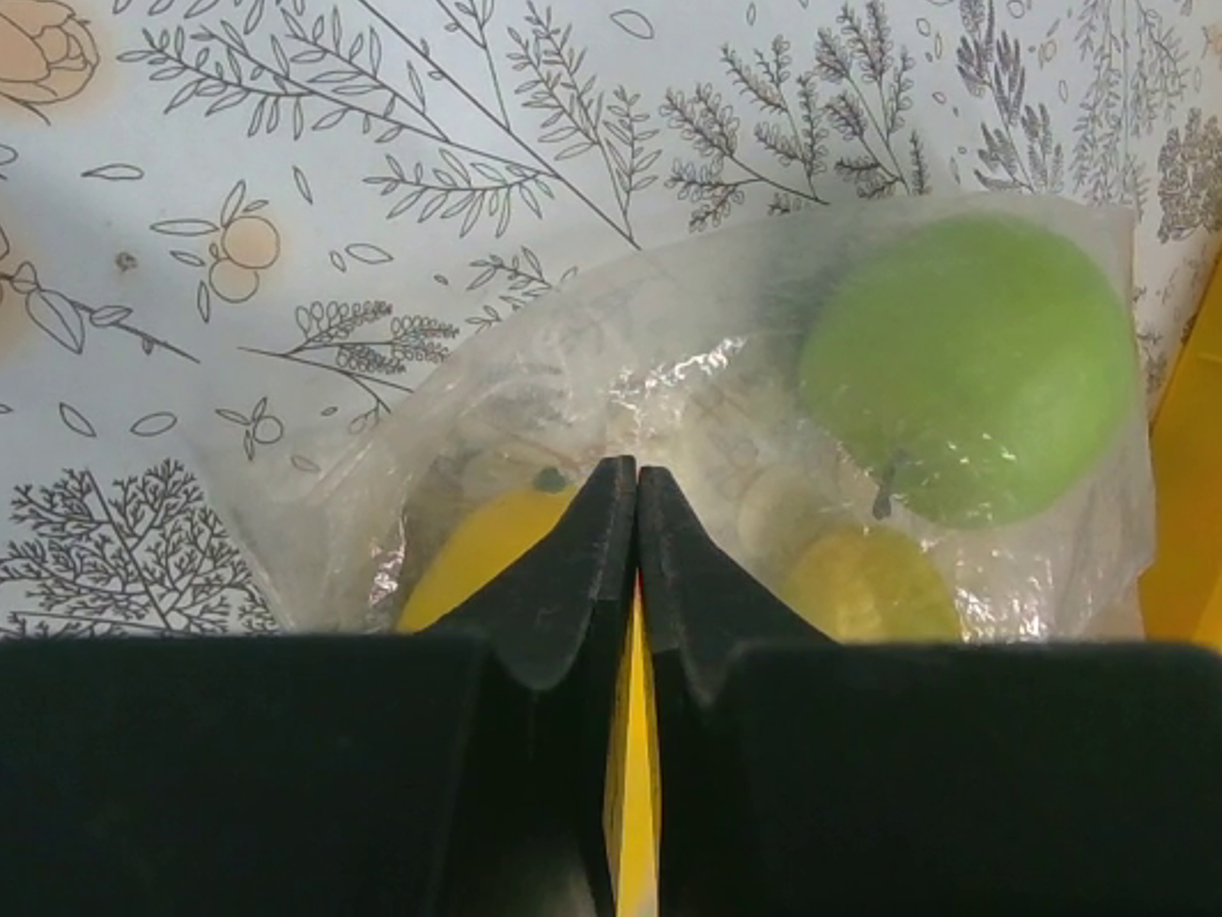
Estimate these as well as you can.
In the photo, the apple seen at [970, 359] appears, relative to the lemon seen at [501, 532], more to the right.
In this shot, the vertical image direction of the lemon with respect to the apple is down.
